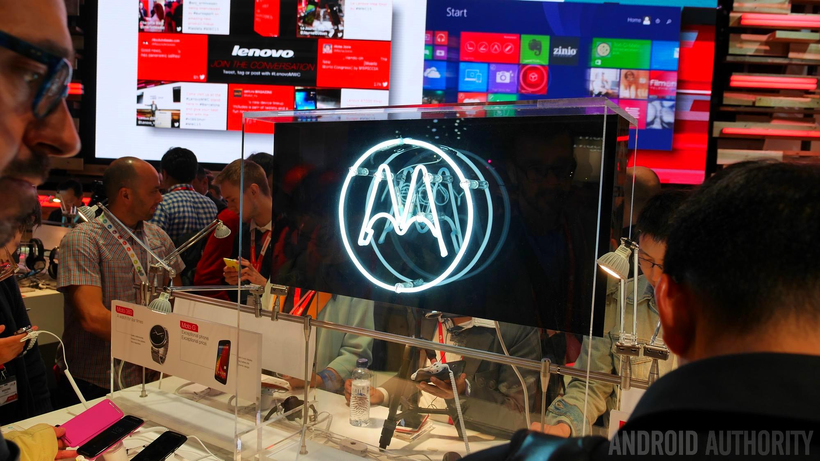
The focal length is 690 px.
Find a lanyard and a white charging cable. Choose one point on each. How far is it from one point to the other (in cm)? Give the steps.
Lanyard: pixel (124, 246), depth ≈ 261.8 cm
White charging cable: pixel (459, 410), depth ≈ 184.8 cm
Offset across the image ≈ 127.7 cm
Depth offset = 261.8 − 184.8 = 77.0 cm
Distance = √(offset across the image² + depth offset²) = √(127.7² + 77.0²) = 149.1 cm
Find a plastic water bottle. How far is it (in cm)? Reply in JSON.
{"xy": [360, 394], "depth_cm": 200.9}
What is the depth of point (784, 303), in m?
0.92
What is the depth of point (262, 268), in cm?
217.9
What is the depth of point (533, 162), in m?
1.67
